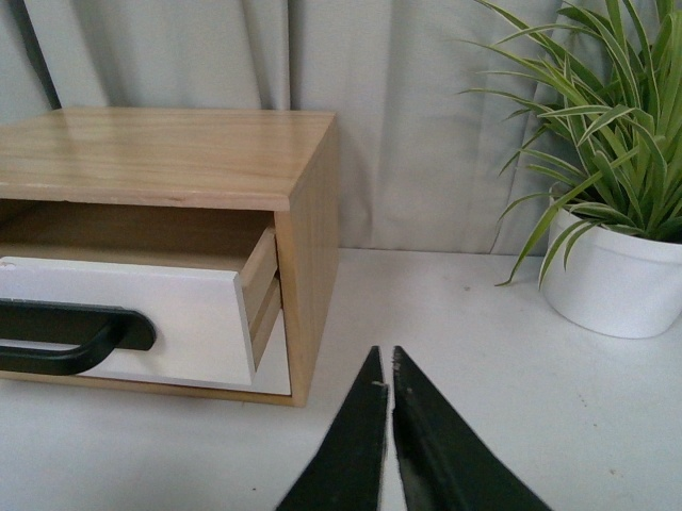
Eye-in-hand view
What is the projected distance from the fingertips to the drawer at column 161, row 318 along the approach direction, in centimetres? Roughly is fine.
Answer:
Estimated 11 centimetres.
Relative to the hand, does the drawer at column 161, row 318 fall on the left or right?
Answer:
I'm going with left.
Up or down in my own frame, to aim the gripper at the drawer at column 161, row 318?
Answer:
Move the gripper down.
